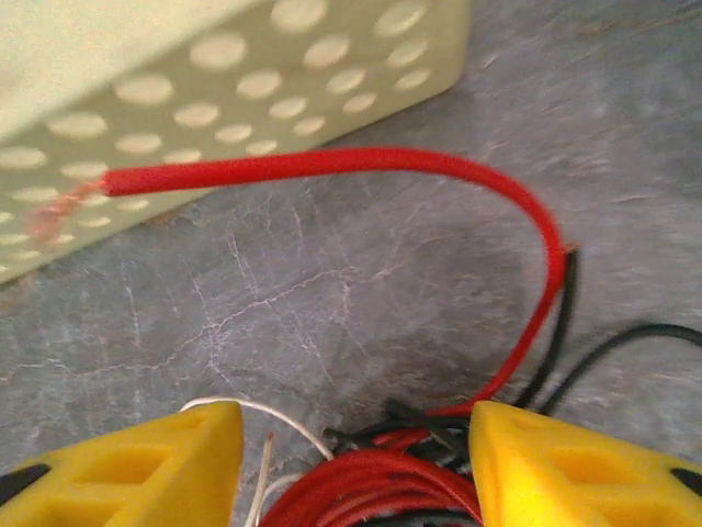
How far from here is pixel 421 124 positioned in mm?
128

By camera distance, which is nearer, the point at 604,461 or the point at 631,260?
the point at 604,461

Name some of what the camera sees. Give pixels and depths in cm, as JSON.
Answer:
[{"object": "red coils", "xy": [378, 483], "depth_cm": 11.1}]

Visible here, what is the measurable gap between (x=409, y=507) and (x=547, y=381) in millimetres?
52

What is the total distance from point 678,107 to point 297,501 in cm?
15.0

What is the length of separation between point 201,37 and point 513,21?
0.318 ft

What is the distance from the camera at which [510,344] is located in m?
0.124

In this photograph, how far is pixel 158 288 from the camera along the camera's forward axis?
0.147 m

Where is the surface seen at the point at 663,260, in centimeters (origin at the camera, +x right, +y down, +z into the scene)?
(8.5, 0.0, 11.7)

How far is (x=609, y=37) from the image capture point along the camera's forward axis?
0.119m

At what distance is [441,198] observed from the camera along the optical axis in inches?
4.96

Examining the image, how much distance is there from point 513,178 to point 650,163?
37 mm

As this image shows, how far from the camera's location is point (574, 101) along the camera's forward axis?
0.395 feet

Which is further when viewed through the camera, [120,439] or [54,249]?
[54,249]

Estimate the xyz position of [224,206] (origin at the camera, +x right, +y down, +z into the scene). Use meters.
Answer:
(-0.043, -0.017, 0.141)

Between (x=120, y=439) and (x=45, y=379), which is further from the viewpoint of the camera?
(x=45, y=379)

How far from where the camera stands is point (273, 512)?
0.386 feet

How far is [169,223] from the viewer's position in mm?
146
